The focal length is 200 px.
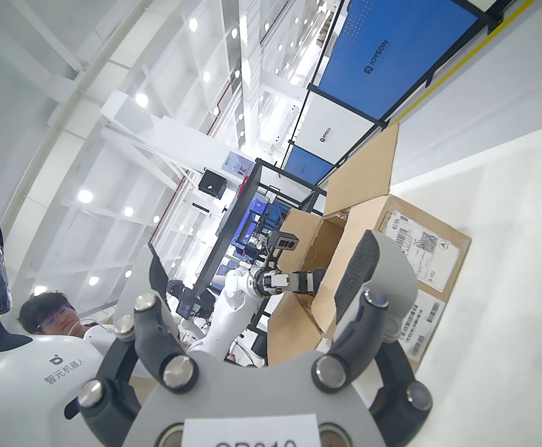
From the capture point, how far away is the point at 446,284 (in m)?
0.292

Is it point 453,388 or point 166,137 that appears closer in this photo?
point 453,388

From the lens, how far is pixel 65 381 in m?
0.314

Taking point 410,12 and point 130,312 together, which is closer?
point 130,312

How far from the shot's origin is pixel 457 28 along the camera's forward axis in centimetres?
147.6

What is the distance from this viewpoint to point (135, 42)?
10.636ft

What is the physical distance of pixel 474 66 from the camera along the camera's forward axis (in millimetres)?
1349

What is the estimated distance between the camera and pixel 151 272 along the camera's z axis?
9.5 centimetres

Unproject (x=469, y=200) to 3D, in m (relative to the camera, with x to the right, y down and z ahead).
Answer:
(0.346, -0.030, 0.323)

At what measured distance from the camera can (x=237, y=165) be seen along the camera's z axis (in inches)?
159.19

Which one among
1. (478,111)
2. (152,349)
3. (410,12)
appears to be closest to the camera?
(152,349)

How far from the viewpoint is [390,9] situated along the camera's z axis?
160.6 cm

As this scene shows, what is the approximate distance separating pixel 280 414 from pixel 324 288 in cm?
34.4

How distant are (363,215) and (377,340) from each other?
0.306 metres

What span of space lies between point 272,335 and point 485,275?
39.1cm

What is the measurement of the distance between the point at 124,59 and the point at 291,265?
4.568 meters

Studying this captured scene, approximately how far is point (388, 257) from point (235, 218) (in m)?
1.046

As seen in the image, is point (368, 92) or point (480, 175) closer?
point (480, 175)

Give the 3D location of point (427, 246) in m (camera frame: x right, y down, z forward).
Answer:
(0.243, 0.042, 0.295)

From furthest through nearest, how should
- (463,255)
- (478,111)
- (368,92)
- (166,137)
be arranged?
(166,137) → (368,92) → (478,111) → (463,255)

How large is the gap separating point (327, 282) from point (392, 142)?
0.835ft

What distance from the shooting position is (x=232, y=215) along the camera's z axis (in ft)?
3.388

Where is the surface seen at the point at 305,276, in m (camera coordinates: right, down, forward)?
(0.086, 0.124, 0.435)
